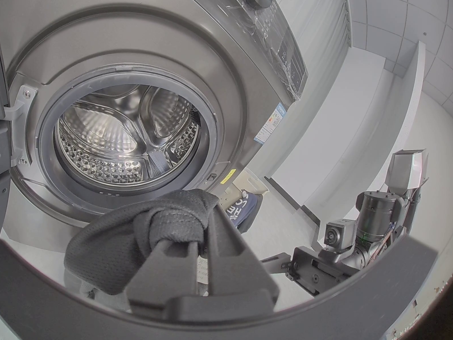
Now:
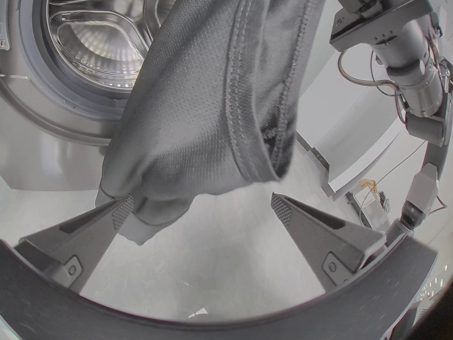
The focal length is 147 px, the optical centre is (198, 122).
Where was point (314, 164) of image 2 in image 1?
[304, 222]
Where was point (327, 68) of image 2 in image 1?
[311, 127]
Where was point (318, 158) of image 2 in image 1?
[308, 215]
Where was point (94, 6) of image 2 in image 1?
[96, 97]
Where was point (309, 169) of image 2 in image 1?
[297, 229]
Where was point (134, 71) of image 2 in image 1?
[127, 152]
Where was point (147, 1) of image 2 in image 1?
[142, 98]
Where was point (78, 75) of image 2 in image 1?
[81, 175]
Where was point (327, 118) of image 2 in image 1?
[314, 175]
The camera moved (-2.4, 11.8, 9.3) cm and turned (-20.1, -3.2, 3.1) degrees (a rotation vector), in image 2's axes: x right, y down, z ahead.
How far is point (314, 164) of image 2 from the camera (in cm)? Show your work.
Match in image 1: (304, 222)
Lens distortion: too large to triangulate
Depth ~ 168.2 cm
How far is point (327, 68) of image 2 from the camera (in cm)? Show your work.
Match in image 1: (311, 127)
Lens distortion: too large to triangulate
Depth ~ 165.8 cm
